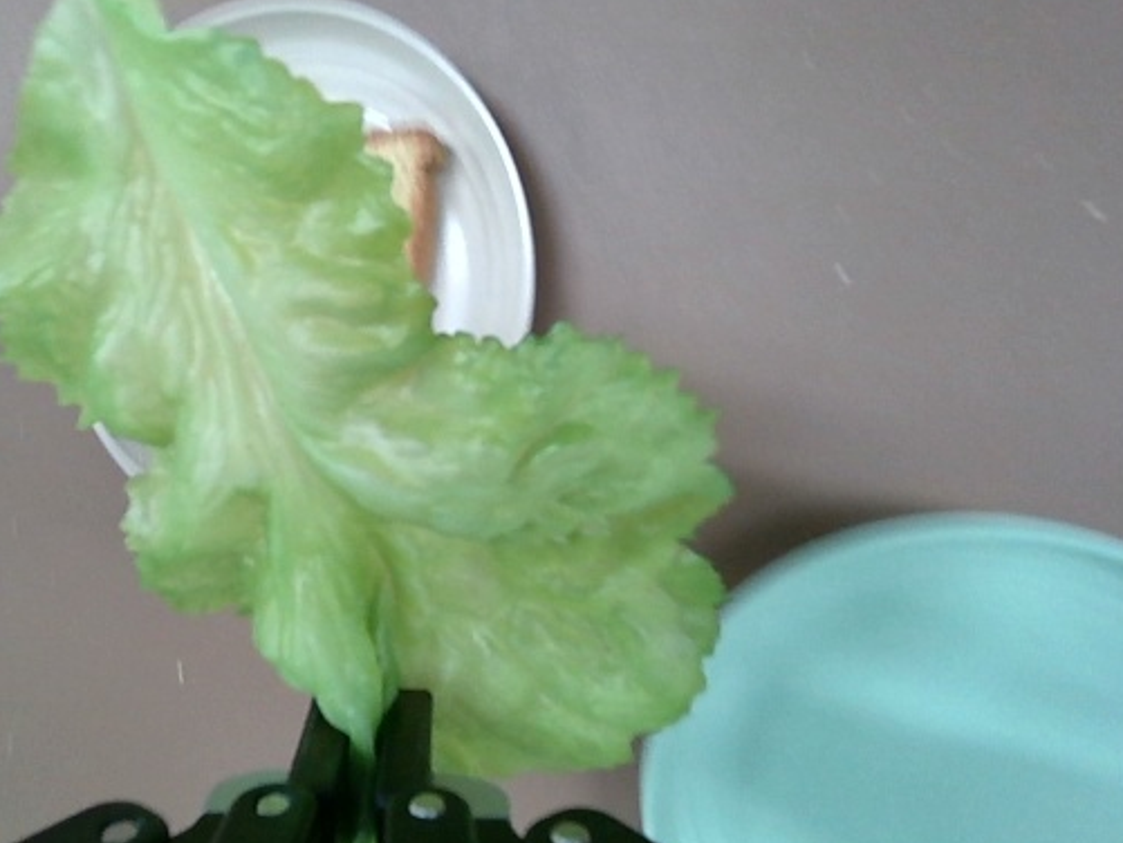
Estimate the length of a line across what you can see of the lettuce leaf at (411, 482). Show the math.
Real size ≈ 14.8 cm
Edges: (16, 146), (682, 712)
Size in the image = √((682 - 16)² + (712 - 146)²) = 874 px
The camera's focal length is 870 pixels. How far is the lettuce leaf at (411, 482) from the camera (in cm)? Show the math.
Depth = focal length × real size / size in the image = 870 × 14.8 / 874 = 14.7 cm
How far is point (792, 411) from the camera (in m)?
0.289
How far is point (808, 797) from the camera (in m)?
0.293
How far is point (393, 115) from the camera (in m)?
0.312
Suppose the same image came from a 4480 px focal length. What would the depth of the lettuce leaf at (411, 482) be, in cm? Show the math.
Depth = focal length × real size / size in the image = 4480 × 14.8 / 874 = 75.9 cm
